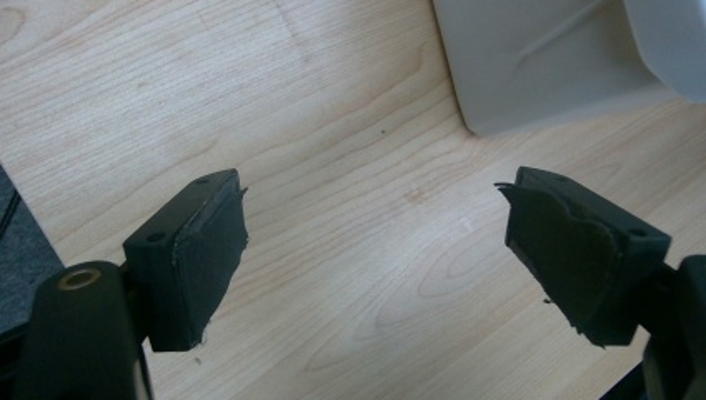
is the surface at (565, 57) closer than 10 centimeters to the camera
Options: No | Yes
No
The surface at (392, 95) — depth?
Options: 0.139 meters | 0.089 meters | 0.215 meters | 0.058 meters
0.215 meters
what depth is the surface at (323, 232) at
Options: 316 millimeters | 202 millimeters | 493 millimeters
202 millimeters
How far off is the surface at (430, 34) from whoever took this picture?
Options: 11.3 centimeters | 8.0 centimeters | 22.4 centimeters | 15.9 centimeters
22.4 centimeters
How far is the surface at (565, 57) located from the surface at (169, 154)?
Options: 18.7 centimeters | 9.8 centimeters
18.7 centimeters
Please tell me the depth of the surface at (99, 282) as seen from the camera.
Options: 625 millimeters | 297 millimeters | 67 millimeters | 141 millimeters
67 millimeters
